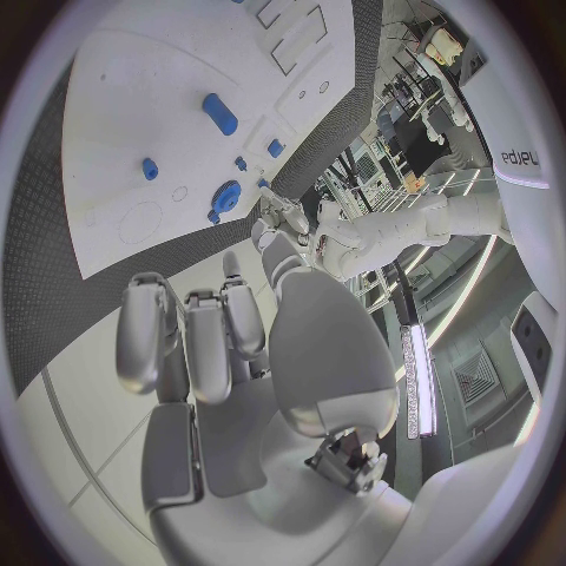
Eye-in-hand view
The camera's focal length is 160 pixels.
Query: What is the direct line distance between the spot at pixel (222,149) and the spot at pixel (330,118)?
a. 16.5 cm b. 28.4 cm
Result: b
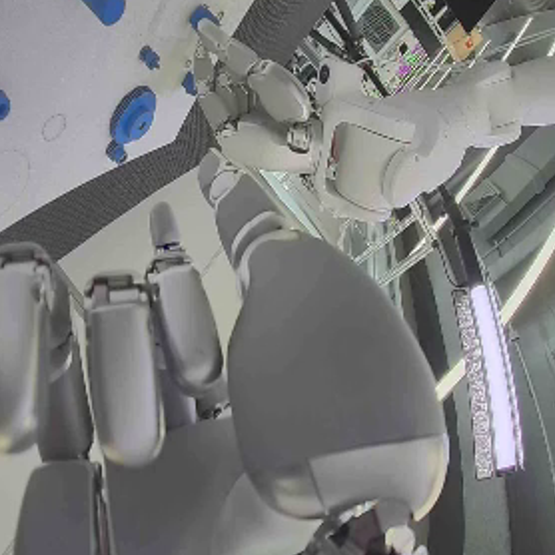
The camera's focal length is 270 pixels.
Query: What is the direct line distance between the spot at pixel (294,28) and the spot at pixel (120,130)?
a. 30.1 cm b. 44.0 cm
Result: b
